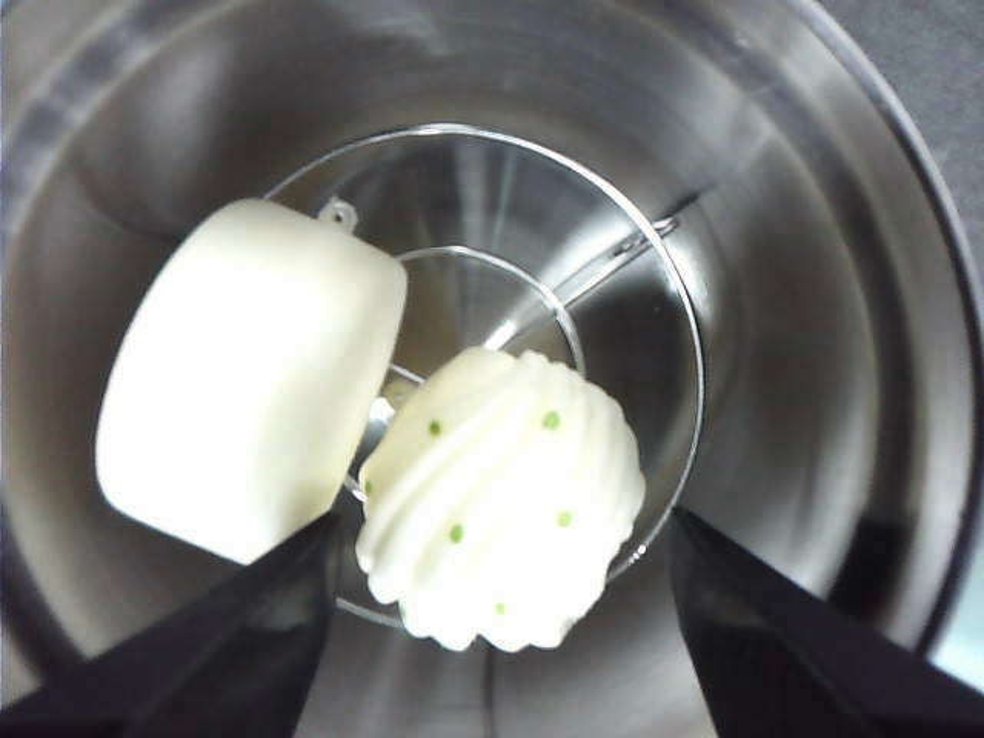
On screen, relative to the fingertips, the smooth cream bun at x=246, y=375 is higher.
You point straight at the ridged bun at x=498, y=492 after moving 0 cm left and 1 cm up.
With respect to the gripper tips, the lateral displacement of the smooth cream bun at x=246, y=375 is 4 cm left.
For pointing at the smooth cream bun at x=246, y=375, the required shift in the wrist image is up.
